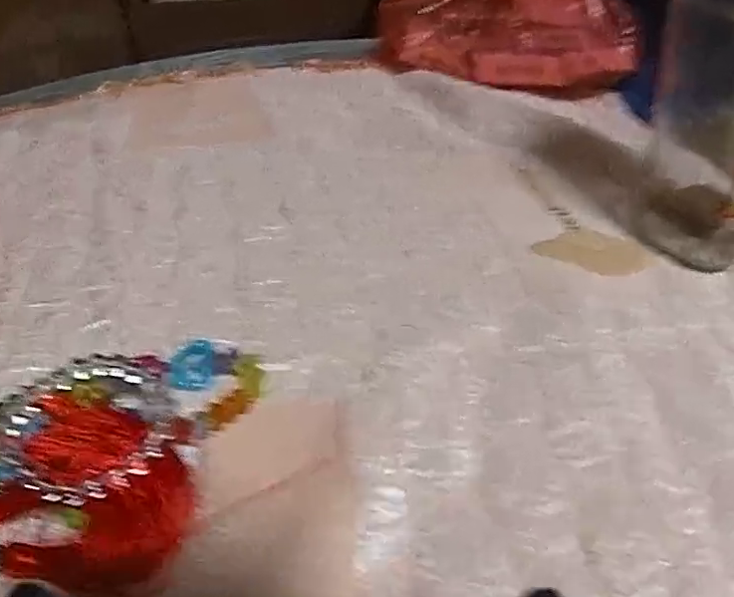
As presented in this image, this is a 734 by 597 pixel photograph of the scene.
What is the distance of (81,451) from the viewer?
0.566ft

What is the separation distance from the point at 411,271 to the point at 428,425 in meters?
0.09

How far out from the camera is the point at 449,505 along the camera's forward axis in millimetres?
183

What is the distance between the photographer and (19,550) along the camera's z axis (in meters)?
0.16

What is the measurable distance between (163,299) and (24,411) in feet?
0.31

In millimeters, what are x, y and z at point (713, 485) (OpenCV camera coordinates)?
(129, 60, 189)

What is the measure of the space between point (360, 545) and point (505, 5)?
17.22 inches

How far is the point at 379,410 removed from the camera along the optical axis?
214 millimetres

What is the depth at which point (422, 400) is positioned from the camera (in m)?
0.22

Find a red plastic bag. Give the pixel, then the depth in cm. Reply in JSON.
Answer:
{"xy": [508, 12], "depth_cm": 45.0}

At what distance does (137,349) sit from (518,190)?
0.23 meters

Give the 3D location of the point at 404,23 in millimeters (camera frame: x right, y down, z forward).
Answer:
(39, -242, 497)

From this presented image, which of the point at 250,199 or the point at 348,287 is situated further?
the point at 250,199

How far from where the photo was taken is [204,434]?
0.20 meters

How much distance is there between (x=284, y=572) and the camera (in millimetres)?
162

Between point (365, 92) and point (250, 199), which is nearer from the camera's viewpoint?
point (250, 199)

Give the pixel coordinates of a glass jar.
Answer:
[722, 112]

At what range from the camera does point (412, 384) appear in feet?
0.74

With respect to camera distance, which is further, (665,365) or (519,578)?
(665,365)
